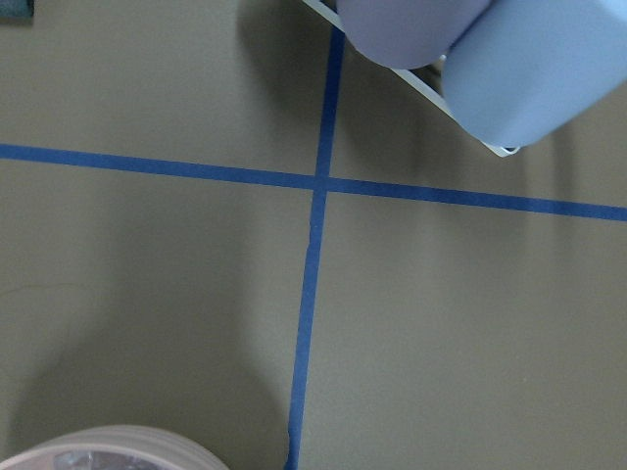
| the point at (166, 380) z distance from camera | 326 millimeters |
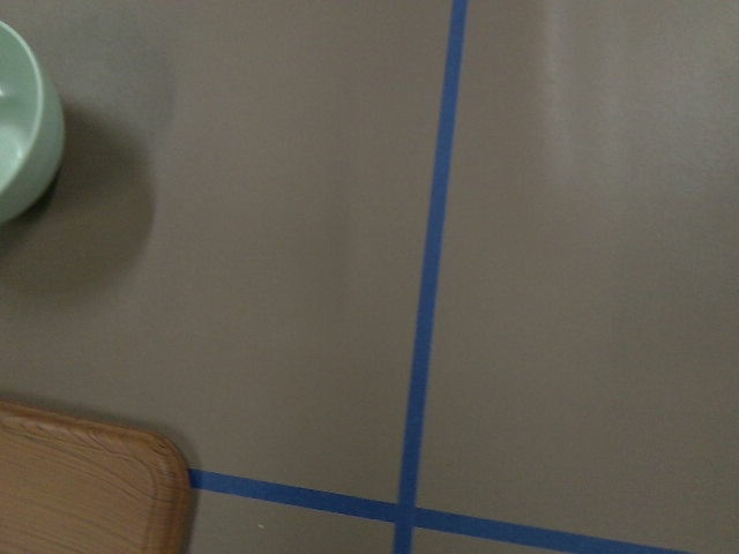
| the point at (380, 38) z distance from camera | 359 millimeters |
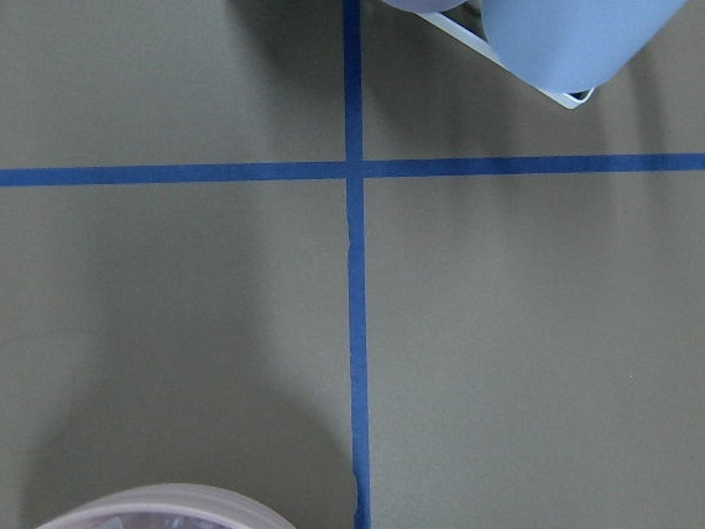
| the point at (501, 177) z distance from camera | 336 millimeters |
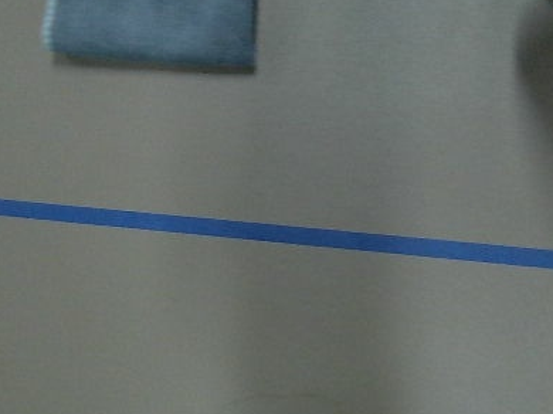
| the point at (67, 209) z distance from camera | 405 millimeters |
